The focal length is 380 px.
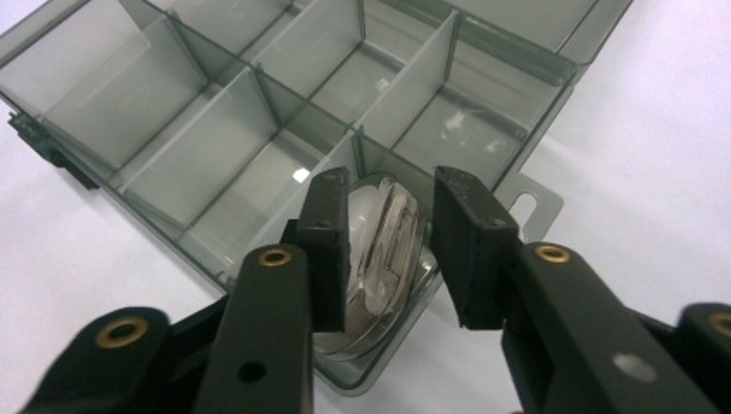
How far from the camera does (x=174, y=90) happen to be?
0.172 m

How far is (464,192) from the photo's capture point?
0.085 metres

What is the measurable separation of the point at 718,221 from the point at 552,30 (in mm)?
112

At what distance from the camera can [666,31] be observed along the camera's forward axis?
0.183m

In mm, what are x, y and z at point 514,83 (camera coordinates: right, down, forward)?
(70, -58, 175)

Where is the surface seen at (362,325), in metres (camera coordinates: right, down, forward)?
(-0.001, 0.034, 0.108)

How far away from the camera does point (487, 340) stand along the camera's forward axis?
13.8 cm

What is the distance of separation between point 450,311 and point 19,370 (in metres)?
0.167

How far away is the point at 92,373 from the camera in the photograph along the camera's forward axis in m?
0.050

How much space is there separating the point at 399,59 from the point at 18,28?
0.530 feet

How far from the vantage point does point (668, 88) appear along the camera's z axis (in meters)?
0.171

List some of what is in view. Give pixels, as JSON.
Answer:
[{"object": "clear lens", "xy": [380, 259]}]

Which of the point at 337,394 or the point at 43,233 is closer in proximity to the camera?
the point at 337,394

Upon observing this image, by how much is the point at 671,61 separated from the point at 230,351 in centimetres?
22.5

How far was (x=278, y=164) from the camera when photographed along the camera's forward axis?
6.60 inches

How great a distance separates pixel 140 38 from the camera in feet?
0.479

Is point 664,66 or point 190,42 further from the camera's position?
point 664,66

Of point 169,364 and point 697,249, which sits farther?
point 697,249
